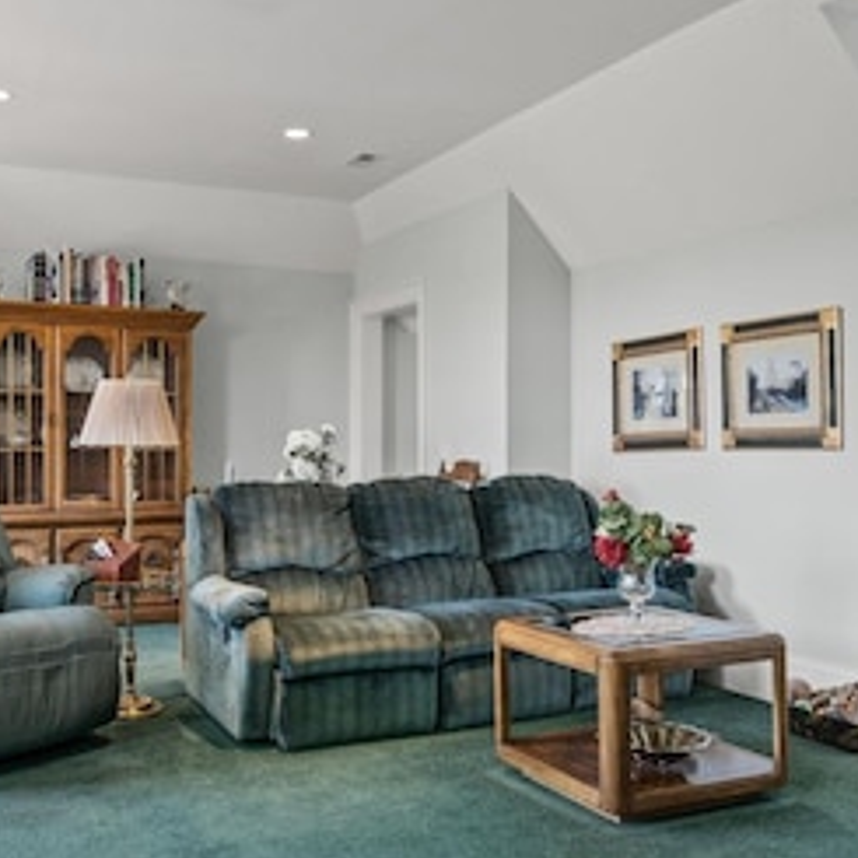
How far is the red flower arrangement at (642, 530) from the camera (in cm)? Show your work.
Edge pixels: (592, 531), (695, 531)
Real size ≈ 34.0 cm
Size in the image = 695 - 592 = 103 px
Focal length ≈ 1120 px
Depth = focal length · real size / size in the image = 1120 · 34.0 / 103 = 369.7 cm
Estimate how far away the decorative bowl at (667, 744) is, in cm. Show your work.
Edge pixels: (630, 731), (713, 742)
Real size ≈ 26.6 cm
Size in the image = √((713 - 630)² + (742 - 731)²) = 84 px
Depth = focal length · real size / size in the image = 1120 · 26.6 / 84 = 354.7 cm
